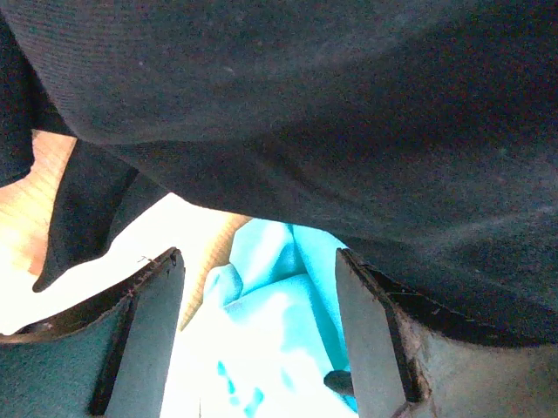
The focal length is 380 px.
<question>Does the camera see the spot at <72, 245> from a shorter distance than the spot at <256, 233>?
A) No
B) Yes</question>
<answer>B</answer>
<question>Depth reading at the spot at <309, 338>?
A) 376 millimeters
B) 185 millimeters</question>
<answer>B</answer>
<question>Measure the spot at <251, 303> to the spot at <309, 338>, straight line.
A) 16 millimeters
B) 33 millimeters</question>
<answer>B</answer>
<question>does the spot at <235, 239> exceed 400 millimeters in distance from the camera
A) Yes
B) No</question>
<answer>B</answer>
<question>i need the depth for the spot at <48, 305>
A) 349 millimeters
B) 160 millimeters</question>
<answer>B</answer>
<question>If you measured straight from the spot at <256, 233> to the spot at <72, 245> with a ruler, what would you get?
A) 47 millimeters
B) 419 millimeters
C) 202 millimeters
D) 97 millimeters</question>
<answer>D</answer>
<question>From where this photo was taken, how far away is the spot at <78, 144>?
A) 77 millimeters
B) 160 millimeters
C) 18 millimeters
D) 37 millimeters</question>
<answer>B</answer>
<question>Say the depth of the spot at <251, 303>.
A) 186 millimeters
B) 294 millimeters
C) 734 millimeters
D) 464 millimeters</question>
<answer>A</answer>
